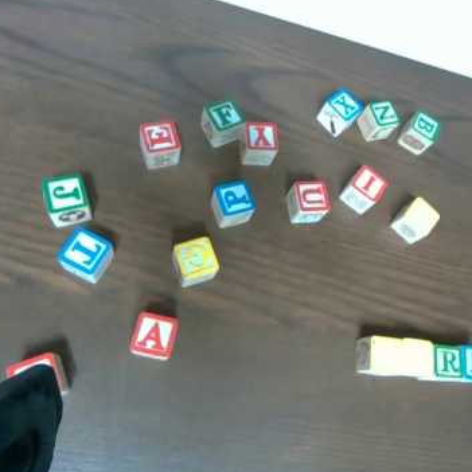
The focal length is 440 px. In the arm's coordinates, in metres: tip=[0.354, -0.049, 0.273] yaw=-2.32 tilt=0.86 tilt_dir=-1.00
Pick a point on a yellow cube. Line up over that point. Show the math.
Yellow cube: at (194, 257)
Where the gripper would land: (170, 398)
Offset right in the image: about 0.007 m
Offset up in the image: about 0.109 m
Image right, in the arm's axes = (cos(yaw), sin(yaw)) = (cos(-2.32), sin(-2.32)) = (-0.681, -0.732)
Image up, in the arm's axes = (-sin(yaw), cos(yaw)) = (0.732, -0.681)
Move = offset right * image right + offset up * image up = 0.007 * (-0.681, -0.732) + 0.109 * (0.732, -0.681) = (0.075, -0.079) m
Target = tip + move = (0.354, -0.049) + (0.075, -0.079) = (0.429, -0.128) m
Distance to move = sqrt(0.075^2 + (-0.079)^2) = 0.109 m
Lined up already (within 0.02 m)? 0.109 >= 0.02, so no
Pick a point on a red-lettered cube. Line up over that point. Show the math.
Red-lettered cube: at (152, 343)
Where the gripper would land: (170, 398)
Offset right in the image: about -0.018 m
Offset up in the image: about 0.039 m
Image right, in the arm's axes = (cos(yaw), sin(yaw)) = (cos(-2.32), sin(-2.32)) = (-0.681, -0.732)
Image up, in the arm's axes = (-sin(yaw), cos(yaw)) = (0.732, -0.681)
Move = offset right * image right + offset up * image up = -0.018 * (-0.681, -0.732) + 0.039 * (0.732, -0.681) = (0.041, -0.013) m
Target = tip + move = (0.354, -0.049) + (0.041, -0.013) = (0.395, -0.062) m
Distance to move = sqrt(0.041^2 + (-0.013)^2) = 0.043 m
Lined up already (within 0.02 m)? 0.043 >= 0.02, so no
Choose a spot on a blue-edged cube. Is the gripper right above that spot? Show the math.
Blue-edged cube: at (233, 202)
Where the gripper would land: (170, 398)
Offset right in the image: about 0.038 m
Offset up in the image: about 0.162 m
Image right, in the arm's axes = (cos(yaw), sin(yaw)) = (cos(-2.32), sin(-2.32)) = (-0.681, -0.732)
Image up, in the arm's axes = (-sin(yaw), cos(yaw)) = (0.732, -0.681)
Move = offset right * image right + offset up * image up = 0.038 * (-0.681, -0.732) + 0.162 * (0.732, -0.681) = (0.093, -0.138) m
Target = tip + move = (0.354, -0.049) + (0.093, -0.138) = (0.447, -0.187) m
Distance to move = sqrt(0.093^2 + (-0.138)^2) = 0.166 m
Lined up (within 0.02 m)? 0.166 >= 0.02, so no
